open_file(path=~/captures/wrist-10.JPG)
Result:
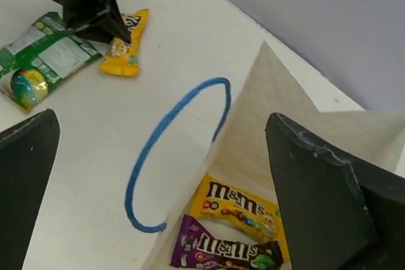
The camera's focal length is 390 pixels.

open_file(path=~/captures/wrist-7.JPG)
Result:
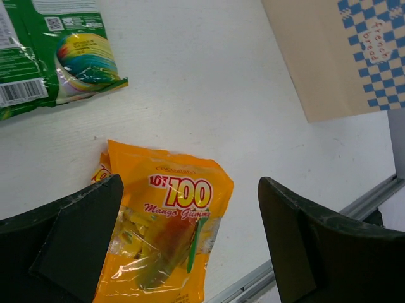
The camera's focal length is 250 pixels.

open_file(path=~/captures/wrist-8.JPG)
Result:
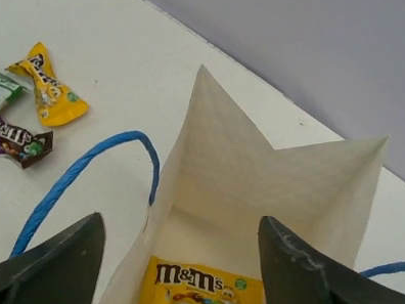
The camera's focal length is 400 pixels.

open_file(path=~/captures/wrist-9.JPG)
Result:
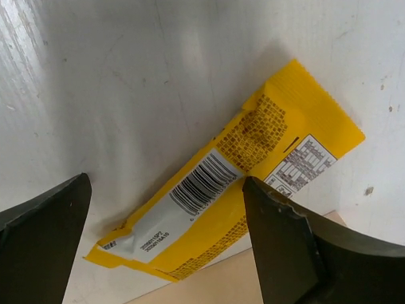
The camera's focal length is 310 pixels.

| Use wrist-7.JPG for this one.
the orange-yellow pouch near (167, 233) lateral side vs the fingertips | Left |
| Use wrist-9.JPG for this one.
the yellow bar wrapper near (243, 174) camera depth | 14.8 centimeters |
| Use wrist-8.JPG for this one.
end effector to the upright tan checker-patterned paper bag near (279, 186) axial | 12.5 centimeters |
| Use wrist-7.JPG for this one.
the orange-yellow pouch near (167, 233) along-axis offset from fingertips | 0.8 centimeters |
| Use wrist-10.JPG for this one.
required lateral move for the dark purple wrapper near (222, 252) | Right |
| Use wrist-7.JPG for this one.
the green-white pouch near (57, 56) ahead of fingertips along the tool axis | 12.1 centimeters |
